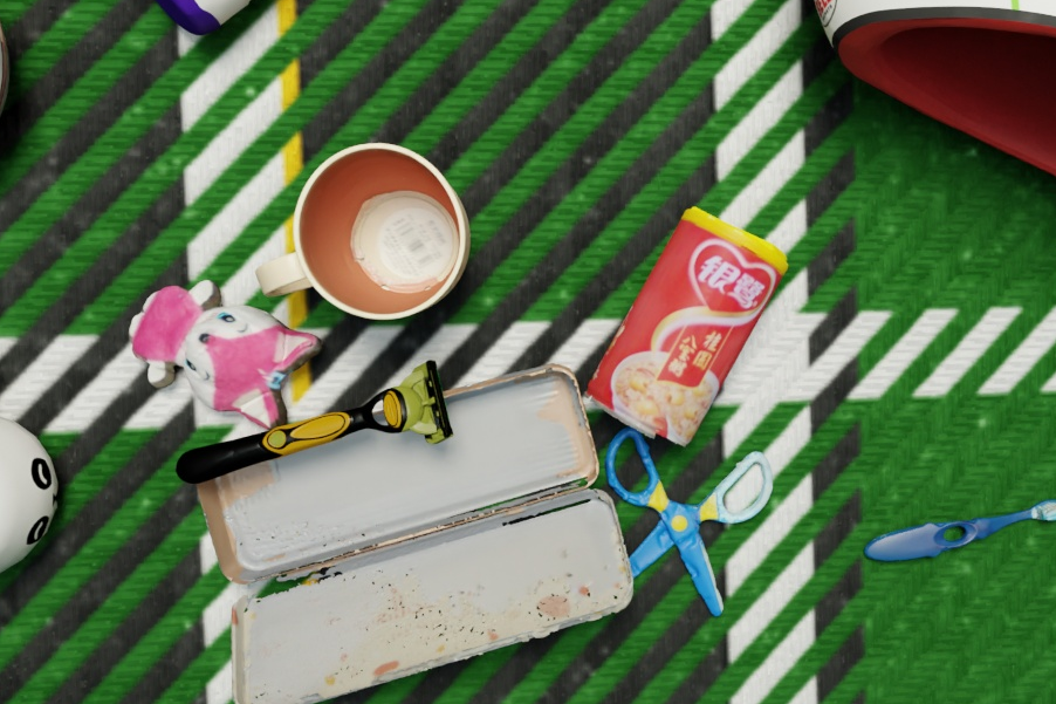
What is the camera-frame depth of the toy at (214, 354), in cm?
58.5
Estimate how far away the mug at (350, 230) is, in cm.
56.5
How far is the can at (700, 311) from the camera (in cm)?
60.7
